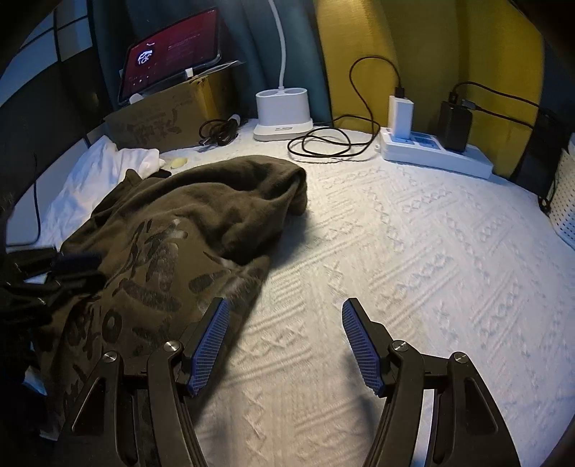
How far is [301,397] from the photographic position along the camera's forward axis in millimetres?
111

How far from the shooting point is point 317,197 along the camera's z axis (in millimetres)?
229

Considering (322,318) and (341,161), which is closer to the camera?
(322,318)

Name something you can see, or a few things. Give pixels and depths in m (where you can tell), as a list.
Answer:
- power strip (435, 151): 0.234 m
- red-screen tablet (172, 46)
- white textured bedspread (413, 233): 0.181 m
- white cloth (104, 168): 0.278 m
- cardboard box (161, 119): 0.323 m

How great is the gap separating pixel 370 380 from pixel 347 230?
0.142 meters

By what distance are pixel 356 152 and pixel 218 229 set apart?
22.9 centimetres

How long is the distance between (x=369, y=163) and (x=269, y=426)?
297 mm

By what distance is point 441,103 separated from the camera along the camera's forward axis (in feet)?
0.716

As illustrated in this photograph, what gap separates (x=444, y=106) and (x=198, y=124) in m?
0.398

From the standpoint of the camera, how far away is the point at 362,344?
0.282 feet

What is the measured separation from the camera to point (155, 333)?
0.107 metres

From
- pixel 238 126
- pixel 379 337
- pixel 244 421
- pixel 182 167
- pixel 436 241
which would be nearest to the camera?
pixel 379 337

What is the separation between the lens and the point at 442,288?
0.140 m

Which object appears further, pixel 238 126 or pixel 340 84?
pixel 238 126

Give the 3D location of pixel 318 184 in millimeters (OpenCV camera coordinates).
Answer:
(36, -68, 245)

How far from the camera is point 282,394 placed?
0.113 meters

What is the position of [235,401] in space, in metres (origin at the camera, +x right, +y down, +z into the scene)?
(-0.032, 0.099, 0.112)

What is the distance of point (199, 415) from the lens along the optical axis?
105 millimetres
